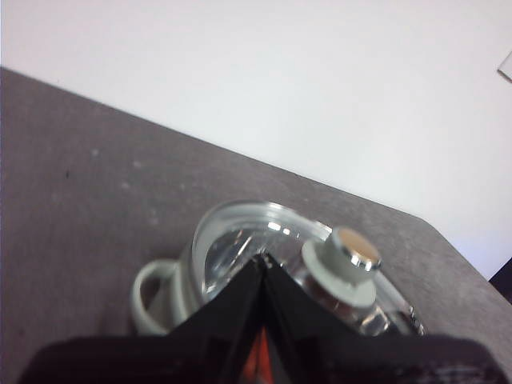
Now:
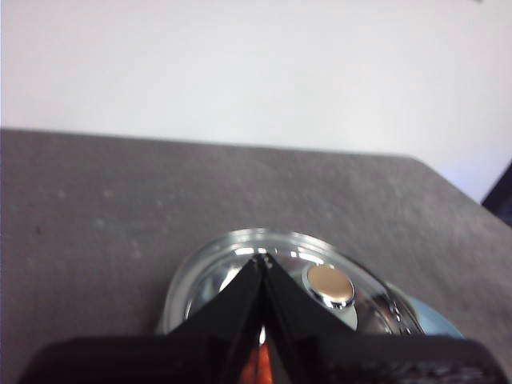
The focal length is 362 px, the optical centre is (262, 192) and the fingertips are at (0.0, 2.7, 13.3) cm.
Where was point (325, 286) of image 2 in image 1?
[354, 246]
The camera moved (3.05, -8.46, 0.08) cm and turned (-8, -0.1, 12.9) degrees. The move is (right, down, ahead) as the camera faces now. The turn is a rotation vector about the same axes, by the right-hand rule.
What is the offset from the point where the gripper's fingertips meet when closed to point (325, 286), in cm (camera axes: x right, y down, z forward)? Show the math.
In image 1: (354, 246)
Lens distortion: small
With the camera's turn undone = (354, 246) rotated by (8, 0.1, -12.9) degrees = (358, 174)
Disparity in y = 174 − 286 = -112 px
Pixels from centre = 174 − 192 = -18 px
Depth = (focal length × move down − pixels from centre × move ahead) ÷ disparity = (362 × (-8.46) − (-18) × 0.08) ÷ (-112) = (-3062.52 − (-1.44)) ÷ (-112) = -3061.08 ÷ (-112) = 27.3 cm
Right of the camera = (x − centre x) × depth ÷ focal length = (325 − 262) × 27.3 ÷ 362 = 4.8 cm
Down from the camera = (y − centre y) × depth ÷ focal length = (286 − 192) × 27.3 ÷ 362 = 7.1 cm
Offset = (right, down, depth) − fingertips = (4.8, 7.1, 27.3) − (0.0, 2.7, 13.3) = (4.8, 4.4, 14.0) cm
Is that point where the fingertips would close? no
